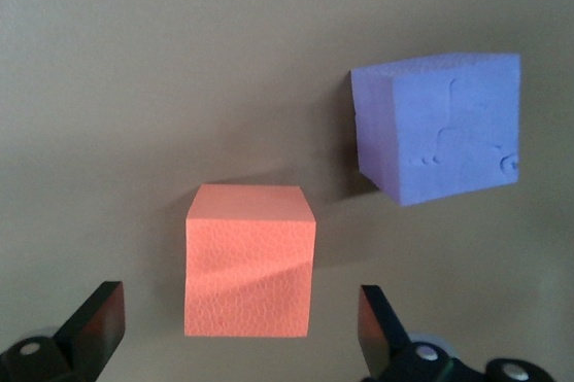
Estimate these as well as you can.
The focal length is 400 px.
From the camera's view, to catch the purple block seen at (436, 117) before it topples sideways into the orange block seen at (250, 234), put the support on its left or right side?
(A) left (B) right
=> (A) left
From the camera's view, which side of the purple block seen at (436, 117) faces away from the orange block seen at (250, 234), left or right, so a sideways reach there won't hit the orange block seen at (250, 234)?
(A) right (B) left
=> (A) right
